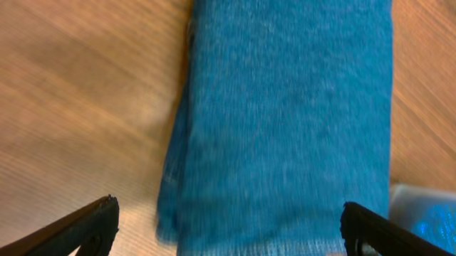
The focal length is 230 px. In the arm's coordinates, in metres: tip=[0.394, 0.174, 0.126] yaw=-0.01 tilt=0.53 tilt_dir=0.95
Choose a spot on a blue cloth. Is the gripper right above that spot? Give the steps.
Blue cloth: at (279, 149)
Spot straight below the gripper: (193, 171)
Gap right in the image ≈ 0.071 m
Gap up in the image ≈ 0.015 m
Image right, in the arm's axes = (cos(yaw), sin(yaw)) = (cos(-0.01), sin(-0.01)) = (1.000, -0.010)
Image up, in the arm's axes = (-sin(yaw), cos(yaw)) = (0.010, 1.000)
Move = gap right × image right + gap up × image up = 0.071 × (1.000, -0.010) + 0.015 × (0.010, 1.000) = (0.071, 0.014) m
New position = tip + move = (0.394, 0.174) + (0.071, 0.014) = (0.465, 0.188) m
Length of the move = √(0.071² + 0.014²) = 0.072 m
Lined up (within 0.02 m)? 0.072 ≥ 0.02, so no
